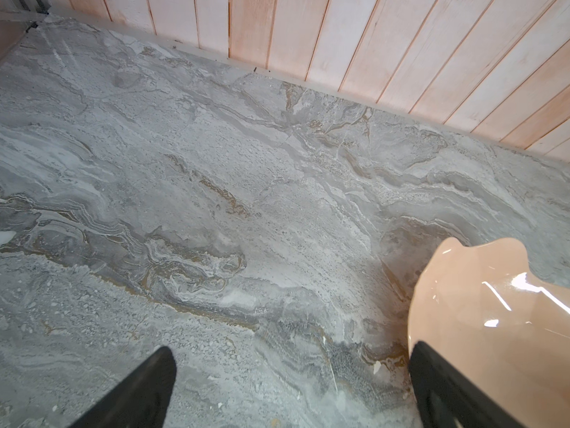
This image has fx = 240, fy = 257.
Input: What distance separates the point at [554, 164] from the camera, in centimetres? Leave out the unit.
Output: 46.4
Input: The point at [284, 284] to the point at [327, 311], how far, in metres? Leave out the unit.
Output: 0.055
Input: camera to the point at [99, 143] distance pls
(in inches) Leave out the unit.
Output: 11.4
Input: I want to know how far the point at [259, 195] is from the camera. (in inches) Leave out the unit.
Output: 11.9
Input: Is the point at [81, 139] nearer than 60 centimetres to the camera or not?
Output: Yes
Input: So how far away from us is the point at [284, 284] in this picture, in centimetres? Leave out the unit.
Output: 26.3
